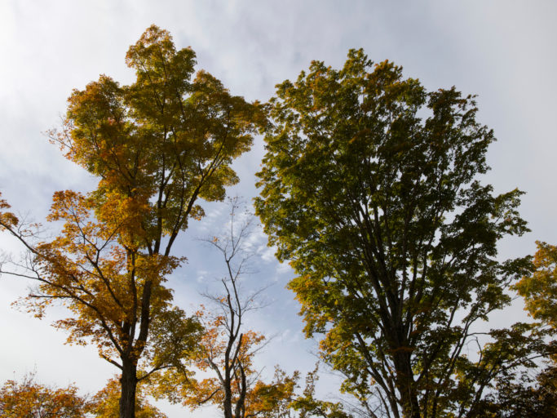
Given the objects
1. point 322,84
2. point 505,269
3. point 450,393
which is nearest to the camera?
point 450,393

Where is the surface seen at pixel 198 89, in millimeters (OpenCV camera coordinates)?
(-3003, -4492, 11525)

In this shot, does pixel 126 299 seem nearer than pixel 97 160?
Yes

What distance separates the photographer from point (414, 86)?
9.61 m

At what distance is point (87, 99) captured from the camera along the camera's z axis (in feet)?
32.3

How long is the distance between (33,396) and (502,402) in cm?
2196

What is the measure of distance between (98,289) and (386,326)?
301 inches

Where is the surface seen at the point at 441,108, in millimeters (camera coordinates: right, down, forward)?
(4720, -2897, 8991)

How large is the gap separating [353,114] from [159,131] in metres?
6.72

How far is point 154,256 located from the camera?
28.8ft

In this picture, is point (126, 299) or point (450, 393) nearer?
point (450, 393)

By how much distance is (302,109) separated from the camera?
1055 cm

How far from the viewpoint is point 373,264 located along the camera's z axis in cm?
861

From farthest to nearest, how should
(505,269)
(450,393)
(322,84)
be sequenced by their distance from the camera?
(322,84), (505,269), (450,393)

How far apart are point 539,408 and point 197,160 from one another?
1156cm

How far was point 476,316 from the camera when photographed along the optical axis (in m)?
7.77

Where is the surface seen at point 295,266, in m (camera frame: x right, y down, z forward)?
(0.55, 1.85, 9.98)

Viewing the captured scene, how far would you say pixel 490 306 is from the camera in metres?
7.88

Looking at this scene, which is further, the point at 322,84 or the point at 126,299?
the point at 322,84

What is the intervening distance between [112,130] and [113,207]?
3.33 meters

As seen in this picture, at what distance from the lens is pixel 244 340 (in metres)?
18.9

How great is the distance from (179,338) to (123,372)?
6.43 ft

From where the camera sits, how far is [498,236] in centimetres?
830
